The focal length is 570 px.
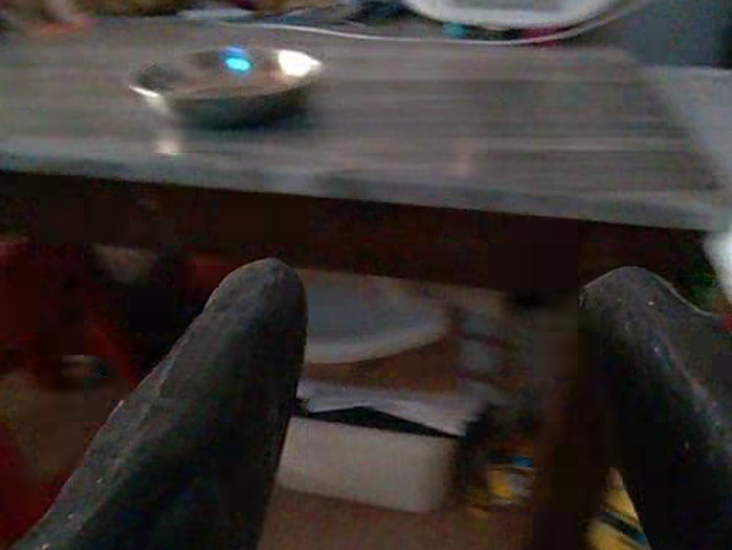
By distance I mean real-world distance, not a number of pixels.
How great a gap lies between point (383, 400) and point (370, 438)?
6.5cm

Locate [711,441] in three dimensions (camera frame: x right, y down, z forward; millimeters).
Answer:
(37, 18, 60)

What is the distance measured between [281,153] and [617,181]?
0.679 ft

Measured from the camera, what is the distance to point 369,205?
33.3cm

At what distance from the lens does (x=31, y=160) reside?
37.5cm

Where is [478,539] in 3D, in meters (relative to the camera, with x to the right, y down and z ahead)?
(0.176, 0.410, 0.882)

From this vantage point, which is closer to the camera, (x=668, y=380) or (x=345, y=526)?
(x=668, y=380)

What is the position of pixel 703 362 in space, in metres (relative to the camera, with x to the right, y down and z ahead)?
(0.040, 0.010, 0.066)

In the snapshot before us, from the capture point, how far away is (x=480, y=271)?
0.35m

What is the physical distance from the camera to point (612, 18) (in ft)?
1.91

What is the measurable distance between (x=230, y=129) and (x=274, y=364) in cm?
34.7

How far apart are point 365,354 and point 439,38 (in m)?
0.42

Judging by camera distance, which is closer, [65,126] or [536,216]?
[536,216]

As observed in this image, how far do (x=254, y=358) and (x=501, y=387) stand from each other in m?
0.75

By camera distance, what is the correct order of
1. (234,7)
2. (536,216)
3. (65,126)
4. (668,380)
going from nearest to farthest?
(668,380) < (536,216) < (65,126) < (234,7)

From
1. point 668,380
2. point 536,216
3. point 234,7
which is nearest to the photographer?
point 668,380

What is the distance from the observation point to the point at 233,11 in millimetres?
765

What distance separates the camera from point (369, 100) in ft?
1.47

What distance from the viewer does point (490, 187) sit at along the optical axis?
0.32 m

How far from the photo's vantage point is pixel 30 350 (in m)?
0.79

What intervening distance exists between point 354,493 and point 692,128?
0.73m

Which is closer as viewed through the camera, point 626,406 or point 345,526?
point 626,406

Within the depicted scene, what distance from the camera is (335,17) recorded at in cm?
73.7
